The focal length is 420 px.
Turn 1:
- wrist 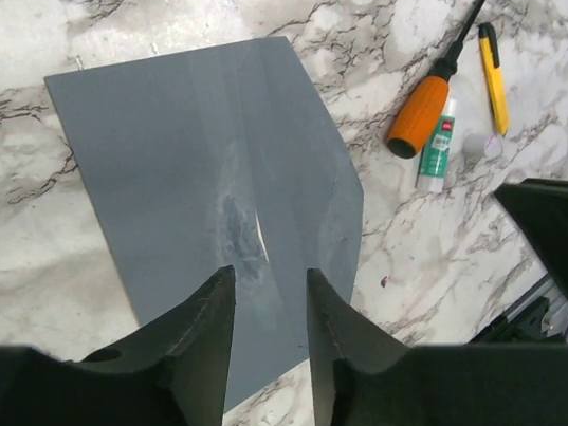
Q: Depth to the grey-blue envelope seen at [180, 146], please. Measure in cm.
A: 22.3 cm
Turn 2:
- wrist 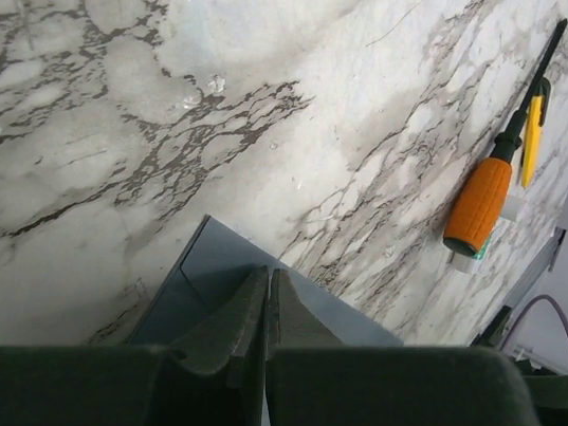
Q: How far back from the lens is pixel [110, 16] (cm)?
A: 8.7 cm
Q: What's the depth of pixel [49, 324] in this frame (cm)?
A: 10.1 cm
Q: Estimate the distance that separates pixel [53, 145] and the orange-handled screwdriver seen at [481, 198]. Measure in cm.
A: 24.3 cm
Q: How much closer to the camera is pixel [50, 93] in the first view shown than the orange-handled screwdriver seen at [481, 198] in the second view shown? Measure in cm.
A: 7.3 cm
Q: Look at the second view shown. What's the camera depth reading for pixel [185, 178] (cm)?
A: 11.5 cm
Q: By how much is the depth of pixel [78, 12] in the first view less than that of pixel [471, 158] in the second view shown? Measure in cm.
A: 8.2 cm
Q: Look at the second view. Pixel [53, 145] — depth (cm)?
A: 8.8 cm
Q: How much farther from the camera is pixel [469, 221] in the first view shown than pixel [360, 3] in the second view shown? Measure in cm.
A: 26.6 cm
